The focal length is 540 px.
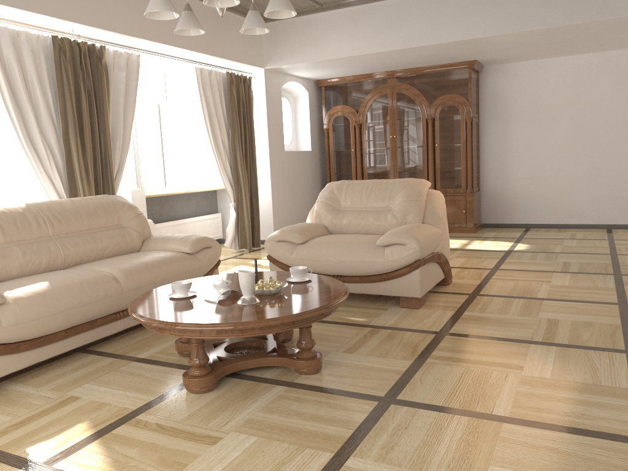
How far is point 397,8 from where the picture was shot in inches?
241

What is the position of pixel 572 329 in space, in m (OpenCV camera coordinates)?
(1.55, 0.57, 3.27)

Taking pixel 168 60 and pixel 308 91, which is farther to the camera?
pixel 308 91

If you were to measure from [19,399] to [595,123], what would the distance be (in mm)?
7204

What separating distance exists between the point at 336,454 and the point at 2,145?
14.9 ft

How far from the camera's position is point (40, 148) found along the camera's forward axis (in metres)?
4.39

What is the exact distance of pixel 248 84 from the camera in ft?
22.6

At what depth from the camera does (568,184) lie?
24.3ft

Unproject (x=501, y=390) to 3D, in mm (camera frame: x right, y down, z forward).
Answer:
(854, 706, 2479)

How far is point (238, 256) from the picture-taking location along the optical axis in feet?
21.3

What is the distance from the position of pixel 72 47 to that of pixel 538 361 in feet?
14.0

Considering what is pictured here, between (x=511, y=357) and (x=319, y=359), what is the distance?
3.35 ft

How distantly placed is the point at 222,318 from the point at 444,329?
155 centimetres

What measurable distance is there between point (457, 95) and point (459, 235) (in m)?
1.88

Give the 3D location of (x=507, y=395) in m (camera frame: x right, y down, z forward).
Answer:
(0.86, 0.71, 2.42)

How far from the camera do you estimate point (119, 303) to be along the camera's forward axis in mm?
3342

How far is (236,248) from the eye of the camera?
6851mm

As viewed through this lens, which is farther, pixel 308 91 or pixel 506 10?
pixel 308 91

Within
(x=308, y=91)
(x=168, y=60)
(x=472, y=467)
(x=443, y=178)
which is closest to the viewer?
(x=472, y=467)

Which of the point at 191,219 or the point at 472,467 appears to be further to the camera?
the point at 191,219

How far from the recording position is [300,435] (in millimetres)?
2157

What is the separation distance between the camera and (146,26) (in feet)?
17.0

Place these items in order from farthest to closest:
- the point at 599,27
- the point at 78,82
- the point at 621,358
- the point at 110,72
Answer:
the point at 599,27 > the point at 110,72 > the point at 78,82 > the point at 621,358
